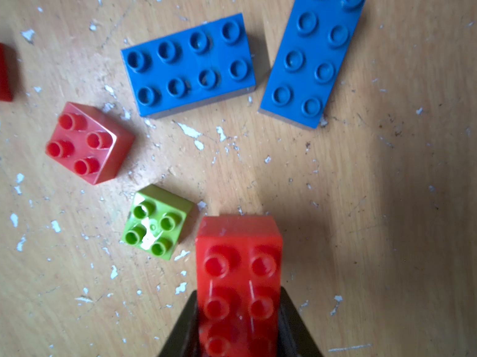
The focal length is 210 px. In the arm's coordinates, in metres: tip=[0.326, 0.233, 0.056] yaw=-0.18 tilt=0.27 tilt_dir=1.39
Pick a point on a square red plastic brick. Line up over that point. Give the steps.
Square red plastic brick: pixel (89, 145)
Going straight down, the gripper lands at: (232, 300)
Gap right in the picture ≈ -0.076 m
Gap up in the picture ≈ 0.064 m
Picture right, in the arm's axes = (cos(yaw), sin(yaw)) = (cos(-0.18), sin(-0.18)) = (0.984, -0.179)
Picture up, in the arm's axes = (-sin(yaw), cos(yaw)) = (0.179, 0.984)
Move = gap right × picture right + gap up × picture up = -0.076 × (0.984, -0.179) + 0.064 × (0.179, 0.984) = (-0.063, 0.077) m
Target = tip + move = (0.326, 0.233) + (-0.063, 0.077) = (0.263, 0.310) m
Distance to move = √((-0.063)² + 0.077²) = 0.099 m
Lined up before moving (within 0.02 m)? 0.099 ≥ 0.02, so no
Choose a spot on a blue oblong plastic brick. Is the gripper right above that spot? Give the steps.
Blue oblong plastic brick: pixel (189, 69)
Going straight down, the gripper lands at: (232, 300)
Gap right in the picture ≈ -0.022 m
Gap up in the picture ≈ 0.100 m
Picture right, in the arm's axes = (cos(yaw), sin(yaw)) = (cos(-0.18), sin(-0.18)) = (0.984, -0.179)
Picture up, in the arm's axes = (-sin(yaw), cos(yaw)) = (0.179, 0.984)
Move = gap right × picture right + gap up × picture up = -0.022 × (0.984, -0.179) + 0.100 × (0.179, 0.984) = (-0.004, 0.102) m
Target = tip + move = (0.326, 0.233) + (-0.004, 0.102) = (0.322, 0.335) m
Distance to move = √((-0.004)² + 0.102²) = 0.102 m
Lined up (within 0.02 m)? 0.102 ≥ 0.02, so no
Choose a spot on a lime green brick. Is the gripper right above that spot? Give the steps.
Lime green brick: pixel (160, 210)
Going straight down, the gripper lands at: (232, 300)
Gap right in the picture ≈ -0.041 m
Gap up in the picture ≈ 0.030 m
Picture right, in the arm's axes = (cos(yaw), sin(yaw)) = (cos(-0.18), sin(-0.18)) = (0.984, -0.179)
Picture up, in the arm's axes = (-sin(yaw), cos(yaw)) = (0.179, 0.984)
Move = gap right × picture right + gap up × picture up = -0.041 × (0.984, -0.179) + 0.030 × (0.179, 0.984) = (-0.035, 0.037) m
Target = tip + move = (0.326, 0.233) + (-0.035, 0.037) = (0.291, 0.270) m
Distance to move = √((-0.035)² + 0.037²) = 0.051 m
Lined up (within 0.02 m)? 0.051 ≥ 0.02, so no
